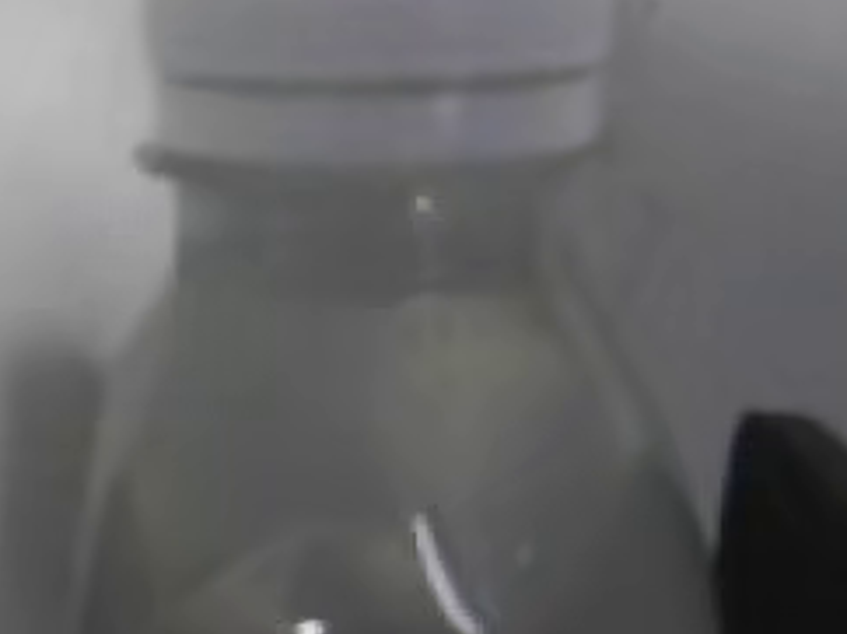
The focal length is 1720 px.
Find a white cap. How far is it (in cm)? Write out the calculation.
Location: (358, 19)
Edges: (148, 22), (614, 22)
Size in pixels = 614 - 148 = 466 px
True size ≈ 3.8 cm
Distance = focal length × true size / size in pixels = 1720 × 3.8 / 466 = 14.0 cm
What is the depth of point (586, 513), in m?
0.14
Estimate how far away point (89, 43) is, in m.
0.14
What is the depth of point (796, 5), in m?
0.14
